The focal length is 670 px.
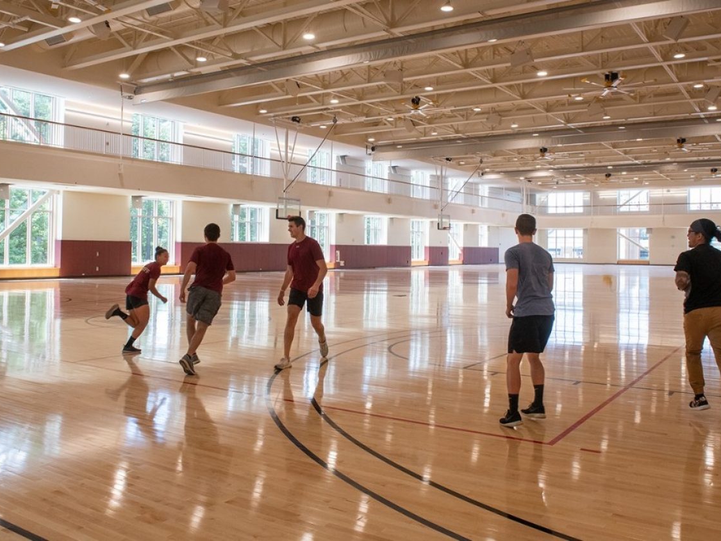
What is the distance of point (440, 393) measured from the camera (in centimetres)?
707

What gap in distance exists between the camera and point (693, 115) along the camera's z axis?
93.6 feet

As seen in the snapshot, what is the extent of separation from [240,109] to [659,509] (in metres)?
27.9

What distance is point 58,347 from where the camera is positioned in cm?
945

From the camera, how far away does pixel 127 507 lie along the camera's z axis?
3.76m

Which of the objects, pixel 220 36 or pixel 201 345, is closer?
pixel 201 345

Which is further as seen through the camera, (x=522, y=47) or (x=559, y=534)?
(x=522, y=47)

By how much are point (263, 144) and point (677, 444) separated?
1378 inches

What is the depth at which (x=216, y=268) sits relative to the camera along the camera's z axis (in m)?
7.87

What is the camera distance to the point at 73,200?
95.3ft

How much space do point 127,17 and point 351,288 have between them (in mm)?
11630

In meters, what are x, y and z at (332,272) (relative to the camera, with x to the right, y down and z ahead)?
(-1.64, 0.09, 39.25)

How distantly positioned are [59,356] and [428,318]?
26.6 ft

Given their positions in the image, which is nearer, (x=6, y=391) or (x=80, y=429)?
(x=80, y=429)

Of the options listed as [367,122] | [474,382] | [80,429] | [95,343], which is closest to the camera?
[80,429]

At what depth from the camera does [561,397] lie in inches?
277

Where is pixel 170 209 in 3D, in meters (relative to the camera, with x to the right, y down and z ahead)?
(-9.97, -3.17, 34.49)

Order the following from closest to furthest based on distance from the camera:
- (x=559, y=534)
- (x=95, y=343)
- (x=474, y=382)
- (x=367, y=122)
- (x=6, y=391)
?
(x=559, y=534) → (x=6, y=391) → (x=474, y=382) → (x=95, y=343) → (x=367, y=122)

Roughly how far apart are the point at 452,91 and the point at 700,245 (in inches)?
811

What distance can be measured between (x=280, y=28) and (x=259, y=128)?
13.6m

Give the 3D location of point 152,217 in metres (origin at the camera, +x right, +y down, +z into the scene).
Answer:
(-10.63, -2.70, 33.55)

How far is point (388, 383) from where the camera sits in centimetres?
757

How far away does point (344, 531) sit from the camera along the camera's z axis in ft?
11.7
